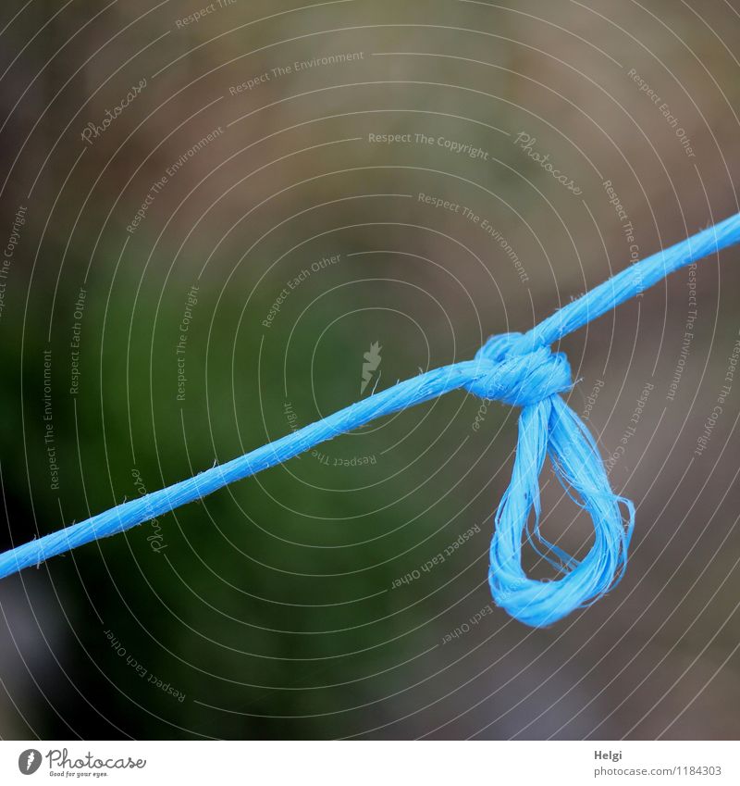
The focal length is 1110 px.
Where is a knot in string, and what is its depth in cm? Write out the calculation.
Position in the image: (521, 497)
Endpoints: (518, 333), (568, 611)
Size in pixels = √((568 − 518)² + (611 − 333)²) = 282 px
Actual size ≈ 4.0 cm
Depth = focal length × actual size ÷ size in pixels = 1110 × 4.0 ÷ 282 = 15.7 cm
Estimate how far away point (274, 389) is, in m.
0.188
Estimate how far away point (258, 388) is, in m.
0.189
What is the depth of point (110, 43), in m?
0.182
